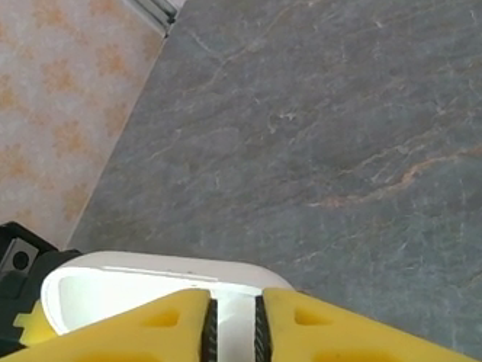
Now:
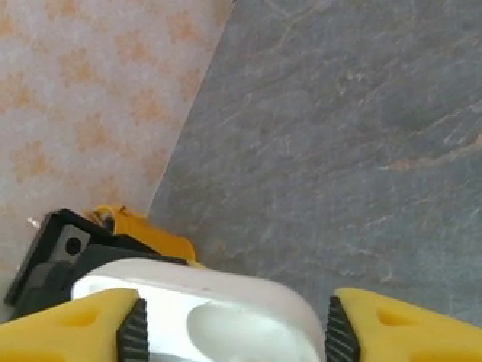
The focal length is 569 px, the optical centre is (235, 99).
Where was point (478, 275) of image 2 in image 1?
[404, 309]
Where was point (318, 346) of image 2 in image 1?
moved
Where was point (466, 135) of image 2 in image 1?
[393, 175]
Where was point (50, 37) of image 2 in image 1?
out of view
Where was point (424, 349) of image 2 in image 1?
on the gripper
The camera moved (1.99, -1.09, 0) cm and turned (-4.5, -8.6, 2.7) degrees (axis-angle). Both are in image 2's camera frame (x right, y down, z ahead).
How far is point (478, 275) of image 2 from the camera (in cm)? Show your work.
Same point in image 1: (404, 309)
Lens distortion: small
With the camera's turn undone = (404, 309) rotated by (4.5, 8.6, -2.7) degrees = (505, 260)
Disparity in x = 505 - 478 = 27 px
Pixels from centre = 505 - 235 = 270 px
Depth = (focal length × move right - pixels from centre × move ahead) / disparity = (569 × 1.99 - 270 × 0) / 27 = (1132.31 - 0) / 27 = 1132.31 / 27 = 41.9 cm
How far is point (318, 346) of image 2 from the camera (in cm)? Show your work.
Same point in image 1: it moved, so can't triangulate
Depth ≈ 10.4 cm
